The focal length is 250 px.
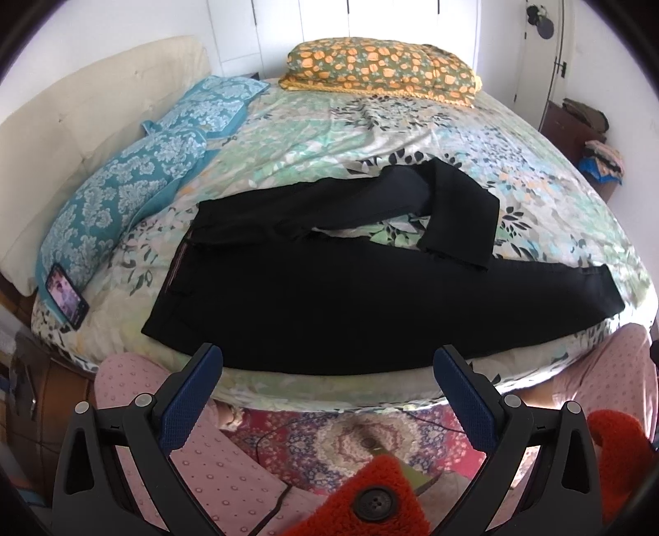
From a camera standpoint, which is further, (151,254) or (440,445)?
(440,445)

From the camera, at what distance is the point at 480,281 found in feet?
1.17

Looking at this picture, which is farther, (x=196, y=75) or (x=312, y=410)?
(x=196, y=75)

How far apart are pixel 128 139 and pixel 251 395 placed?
1002 millimetres

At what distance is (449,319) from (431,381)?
0.300 ft

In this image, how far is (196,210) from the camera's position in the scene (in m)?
0.55

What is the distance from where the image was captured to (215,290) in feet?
1.26

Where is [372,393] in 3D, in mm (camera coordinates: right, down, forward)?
(59, 153, 296)

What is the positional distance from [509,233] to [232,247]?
21.66 inches

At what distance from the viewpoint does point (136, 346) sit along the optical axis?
1.082 feet

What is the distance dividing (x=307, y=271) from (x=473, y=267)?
0.27 meters

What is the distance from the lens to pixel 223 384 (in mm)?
312

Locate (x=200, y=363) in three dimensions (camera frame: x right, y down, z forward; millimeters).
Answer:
(-51, 37, 90)

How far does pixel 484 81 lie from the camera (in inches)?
73.62

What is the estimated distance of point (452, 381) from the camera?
0.09 metres

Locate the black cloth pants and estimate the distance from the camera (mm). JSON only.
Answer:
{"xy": [329, 297], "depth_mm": 366}

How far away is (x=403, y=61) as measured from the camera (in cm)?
80.1

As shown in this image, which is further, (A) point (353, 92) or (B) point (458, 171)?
(A) point (353, 92)
